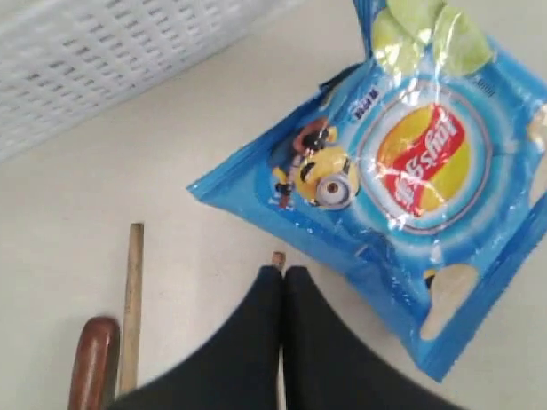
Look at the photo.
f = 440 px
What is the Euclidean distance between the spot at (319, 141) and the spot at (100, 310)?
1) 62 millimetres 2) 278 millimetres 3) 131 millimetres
3) 131 millimetres
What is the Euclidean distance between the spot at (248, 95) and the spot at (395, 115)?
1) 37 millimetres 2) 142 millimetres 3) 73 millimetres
3) 73 millimetres
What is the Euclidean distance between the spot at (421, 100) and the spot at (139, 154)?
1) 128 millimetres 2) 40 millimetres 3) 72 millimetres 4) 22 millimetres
1) 128 millimetres
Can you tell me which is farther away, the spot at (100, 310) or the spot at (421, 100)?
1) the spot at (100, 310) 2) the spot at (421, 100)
1) the spot at (100, 310)
